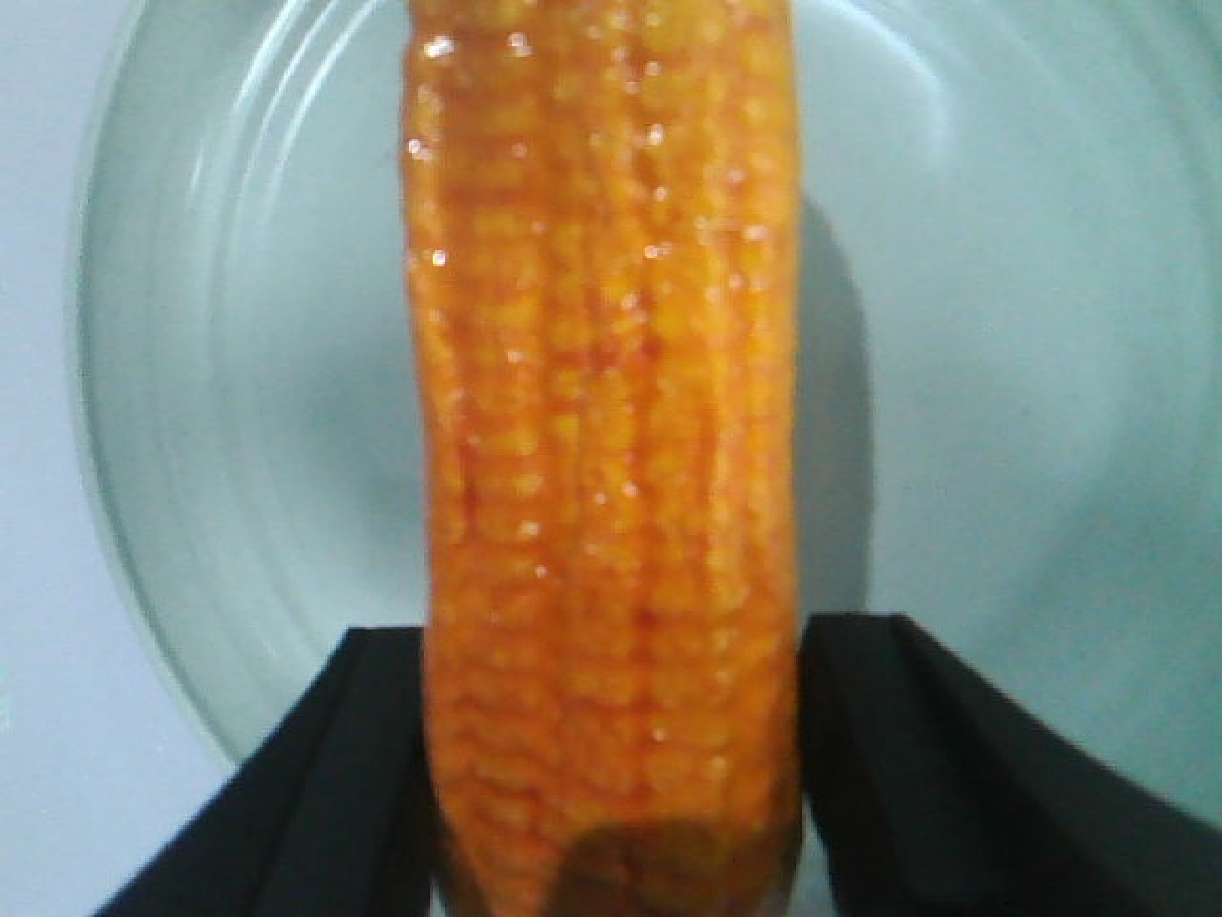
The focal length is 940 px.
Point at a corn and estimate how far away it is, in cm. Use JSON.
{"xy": [600, 148], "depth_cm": 8.9}
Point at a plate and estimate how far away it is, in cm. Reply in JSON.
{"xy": [1012, 392], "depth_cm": 13.9}
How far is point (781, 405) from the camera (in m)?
0.10
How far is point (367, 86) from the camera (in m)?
0.16
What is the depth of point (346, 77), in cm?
16.3
